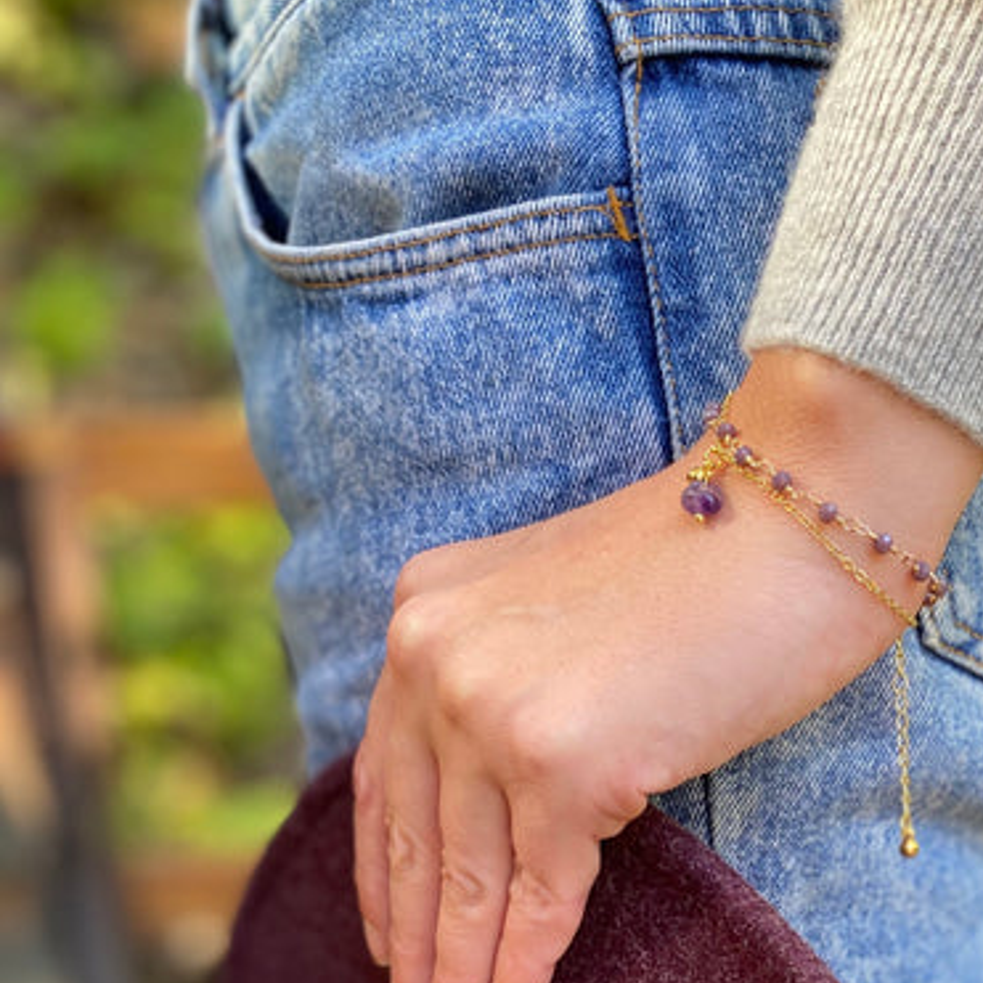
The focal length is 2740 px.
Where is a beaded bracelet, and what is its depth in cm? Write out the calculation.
Location: (820, 533)
Edges: (724, 406), (915, 851)
Span in pixels = sqrt((915 - 724)^2 + (851 - 406)^2) = 484 px
Real span ≈ 10.5 cm
Depth = focal length * real span / span in pixels = 2740 * 10.5 / 484 = 59.4 cm
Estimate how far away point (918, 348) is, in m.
0.580
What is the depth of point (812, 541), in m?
0.595
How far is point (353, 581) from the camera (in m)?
0.674
